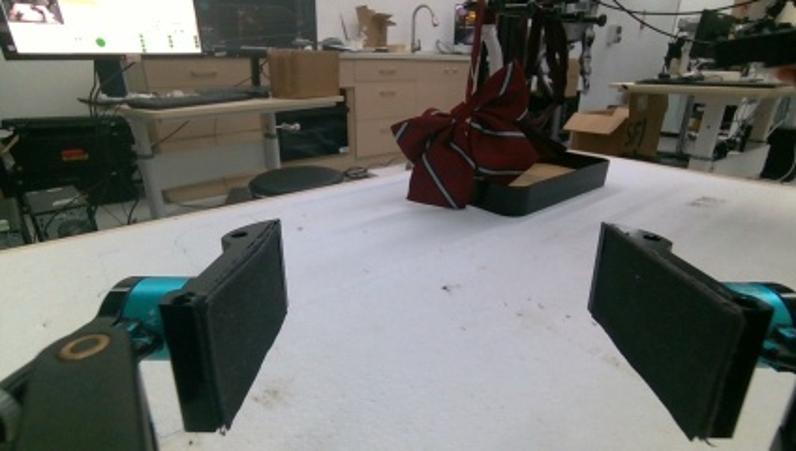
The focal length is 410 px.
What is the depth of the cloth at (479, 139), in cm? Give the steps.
True span ~ 12.5 cm
Edges: (411, 176), (527, 114)
Span in the image = sqrt((527 - 411)**2 + (176 - 114)**2) = 132 px
Distance from the camera = focal length * true span / span in the image = 410 * 12.5 / 132 = 38.8 cm
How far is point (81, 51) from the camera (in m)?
1.289
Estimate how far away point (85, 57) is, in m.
1.304
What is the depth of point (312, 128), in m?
2.772
